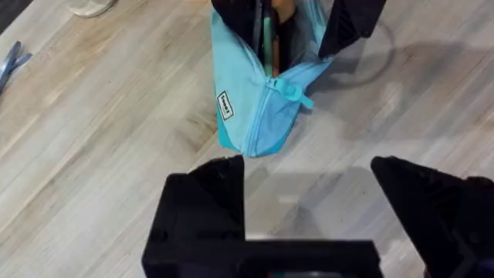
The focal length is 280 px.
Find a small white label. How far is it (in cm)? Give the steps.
Position in the image: (224, 101)
Edges: (221, 93), (229, 118)
Apparent span = √((229 − 221)² + (118 − 93)²) = 26 px
Actual span ≈ 3.1 cm
Distance from the camera = focal length × actual span / apparent span = 280 × 3.1 / 26 = 33.4 cm
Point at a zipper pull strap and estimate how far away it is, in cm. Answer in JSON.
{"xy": [290, 91], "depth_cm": 28.9}
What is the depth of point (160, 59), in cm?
41.2
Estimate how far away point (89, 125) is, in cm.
41.3
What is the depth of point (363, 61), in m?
0.357
